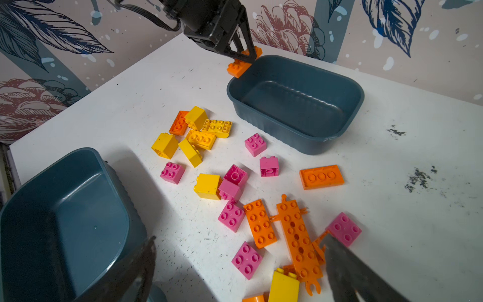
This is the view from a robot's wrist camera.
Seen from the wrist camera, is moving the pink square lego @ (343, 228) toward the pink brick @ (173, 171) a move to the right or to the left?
left
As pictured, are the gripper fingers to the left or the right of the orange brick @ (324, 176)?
left
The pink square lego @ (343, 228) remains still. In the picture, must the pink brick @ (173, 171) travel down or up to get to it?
down
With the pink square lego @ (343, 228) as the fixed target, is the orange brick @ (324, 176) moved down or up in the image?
down
